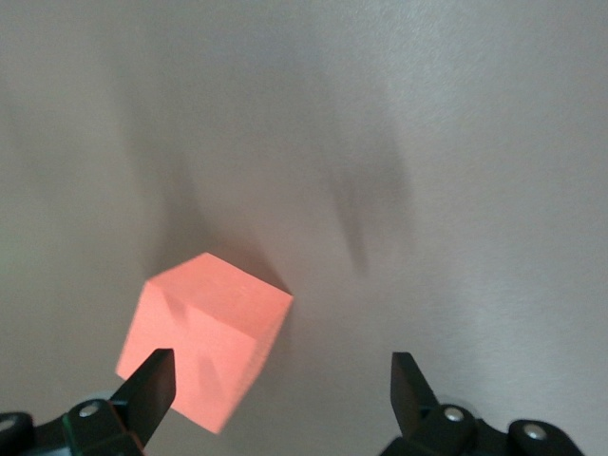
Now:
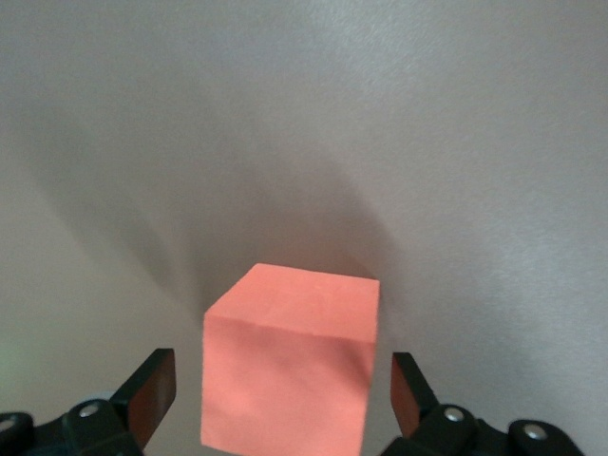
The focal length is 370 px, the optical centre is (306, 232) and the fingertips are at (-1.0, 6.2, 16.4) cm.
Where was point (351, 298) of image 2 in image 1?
[261, 304]
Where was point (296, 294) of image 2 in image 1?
[223, 287]
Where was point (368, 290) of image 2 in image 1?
[278, 302]
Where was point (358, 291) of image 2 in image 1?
[271, 300]
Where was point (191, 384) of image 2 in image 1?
[126, 327]
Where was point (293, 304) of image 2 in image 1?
[215, 294]
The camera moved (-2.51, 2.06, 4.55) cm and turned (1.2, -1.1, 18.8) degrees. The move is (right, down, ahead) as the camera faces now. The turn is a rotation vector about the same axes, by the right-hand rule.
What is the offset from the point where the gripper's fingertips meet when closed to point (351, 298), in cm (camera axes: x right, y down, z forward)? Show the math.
In image 1: (261, 304)
Lens distortion: small
With the camera's turn undone = (261, 304) rotated by (-1.2, 1.1, -18.8) degrees = (295, 321)
Parallax in x = 295 - 351 = -56 px
Pixels from centre = 295 - 306 = -11 px
Depth = (focal length × move right - pixels from centre × move ahead) / parallax = (370 × (-2.51) - (-11) × 4.55) / (-56) = (-928.7 - (-50.05)) / (-56) = -878.65 / (-56) = 15.7 cm
Right of the camera = (x - centre x) × depth / focal length = (351 - 306) × 15.7 / 370 = 1.9 cm
Down from the camera = (y - centre y) × depth / focal length = (298 - 232) × 15.7 / 370 = 2.8 cm
Offset = (right, down, depth) - fingertips = (1.9, 2.8, 15.7) - (-1.0, 6.2, 16.4) = (2.9, -3.4, -0.7) cm
If I closed now, would that point be between the fingertips? no
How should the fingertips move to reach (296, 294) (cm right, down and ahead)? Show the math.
In image 1: (223, 287)
Lens distortion: small
With the camera's turn undone = (223, 287) rotated by (-1.2, 1.1, -18.8) degrees = (253, 317)
Parallax in x = 253 - 296 = -43 px
Pixels from centre = 253 - 306 = -53 px
Depth = (focal length × move right - pixels from centre × move ahead) / parallax = (370 × (-2.51) - (-53) × 4.55) / (-43) = (-928.7 - (-241.15)) / (-43) = -687.55 / (-43) = 16.0 cm
Right of the camera = (x - centre x) × depth / focal length = (296 - 306) × 16.0 / 370 = -0.4 cm
Down from the camera = (y - centre y) × depth / focal length = (294 - 232) × 16.0 / 370 = 2.7 cm
Offset = (right, down, depth) - fingertips = (-0.4, 2.7, 16.0) - (-1.0, 6.2, 16.4) = (0.6, -3.5, -0.4) cm
If I closed now, would that point be between the fingertips? no
